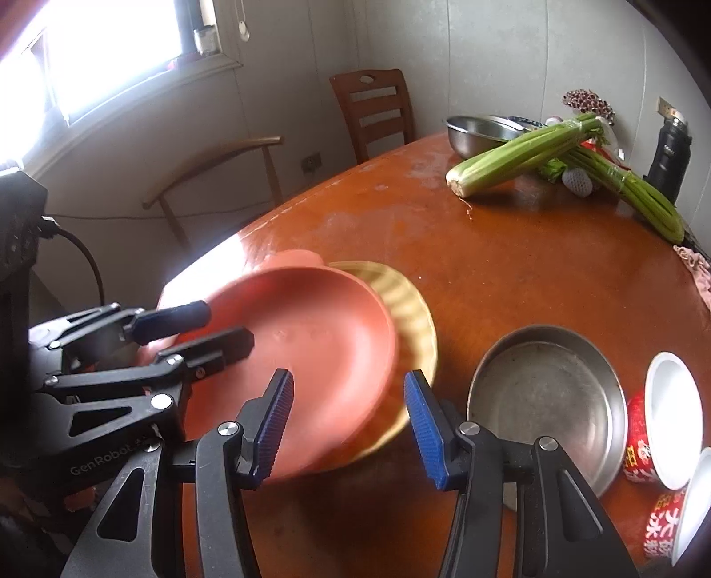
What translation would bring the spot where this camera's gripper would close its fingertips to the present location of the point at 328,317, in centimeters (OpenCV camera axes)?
(-1.5, -2.8, 4.2)

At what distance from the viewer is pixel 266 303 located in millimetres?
186

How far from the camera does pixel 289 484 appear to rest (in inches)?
5.50

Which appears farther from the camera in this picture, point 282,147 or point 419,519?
point 282,147

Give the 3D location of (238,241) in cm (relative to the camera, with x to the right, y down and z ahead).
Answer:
(-13.4, -7.5, 30.4)

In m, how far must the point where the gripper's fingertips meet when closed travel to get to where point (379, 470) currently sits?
0.066

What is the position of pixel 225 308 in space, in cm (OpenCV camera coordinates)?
(-8.8, 0.3, 17.9)

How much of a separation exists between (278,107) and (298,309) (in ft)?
3.410

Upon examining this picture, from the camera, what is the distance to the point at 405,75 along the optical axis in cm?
88.4

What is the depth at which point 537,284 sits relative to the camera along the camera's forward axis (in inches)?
8.68

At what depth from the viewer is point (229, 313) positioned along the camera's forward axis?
18.1cm

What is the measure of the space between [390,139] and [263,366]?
1.306 metres

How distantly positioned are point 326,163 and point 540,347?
125.9 centimetres

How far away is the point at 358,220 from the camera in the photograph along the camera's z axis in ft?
0.998

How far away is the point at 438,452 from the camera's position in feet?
0.234

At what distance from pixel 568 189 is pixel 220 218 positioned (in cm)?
102.6

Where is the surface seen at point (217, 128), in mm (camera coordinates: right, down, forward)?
(-453, -601, 713)

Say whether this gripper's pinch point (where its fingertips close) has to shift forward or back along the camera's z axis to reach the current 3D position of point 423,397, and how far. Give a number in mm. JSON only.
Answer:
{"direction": "back", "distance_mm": 32}

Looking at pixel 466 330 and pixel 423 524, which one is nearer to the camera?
pixel 423 524

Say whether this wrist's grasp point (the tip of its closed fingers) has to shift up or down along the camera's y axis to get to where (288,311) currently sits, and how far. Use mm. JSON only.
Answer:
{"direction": "up", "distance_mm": 32}

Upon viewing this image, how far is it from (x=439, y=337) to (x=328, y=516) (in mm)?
146

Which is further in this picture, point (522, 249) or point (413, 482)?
point (522, 249)

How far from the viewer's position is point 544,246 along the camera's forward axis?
10.00 inches

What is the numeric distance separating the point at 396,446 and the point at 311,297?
11.0 centimetres

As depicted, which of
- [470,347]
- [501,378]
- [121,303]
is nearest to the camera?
[501,378]

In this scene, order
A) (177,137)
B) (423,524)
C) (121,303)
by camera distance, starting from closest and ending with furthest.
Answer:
(423,524) < (177,137) < (121,303)

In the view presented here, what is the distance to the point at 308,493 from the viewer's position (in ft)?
0.445
